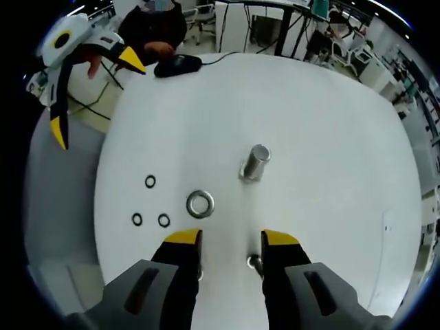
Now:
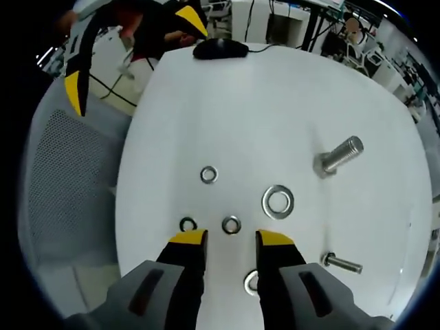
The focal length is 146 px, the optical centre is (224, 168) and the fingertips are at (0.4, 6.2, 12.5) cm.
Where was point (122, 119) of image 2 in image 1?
[98, 136]
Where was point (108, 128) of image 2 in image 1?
[88, 145]
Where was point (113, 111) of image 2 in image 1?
[90, 130]
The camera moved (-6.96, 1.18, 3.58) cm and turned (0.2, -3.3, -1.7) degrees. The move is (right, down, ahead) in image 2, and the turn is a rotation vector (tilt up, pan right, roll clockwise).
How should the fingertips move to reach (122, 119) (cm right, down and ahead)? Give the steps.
Same point in image 1: (98, 136)
Lens distortion: large, but it mostly cancels out here
With the camera's turn undone = (98, 136) rotated by (-0.2, 3.3, 1.7) degrees = (113, 135)
Shift in y = 135 - 119 = 16 px
Pixels from centre = 135 - 168 = -33 px
Depth = (focal length * move down - pixels from centre * move ahead) / shift = (146 * 1.18 - (-33) * 3.58) / 16 = (172.28 - (-118.14)) / 16 = 290.42 / 16 = 18.2 cm
Right of the camera ≈ -16.2 cm
Down from the camera ≈ -7.7 cm
From the fingertips = (right, down, depth) - fingertips = (-16.2, -7.7, 18.2) - (0.4, 6.2, 12.5) = (-16.6, -13.9, 5.7) cm
Between the fingers? no
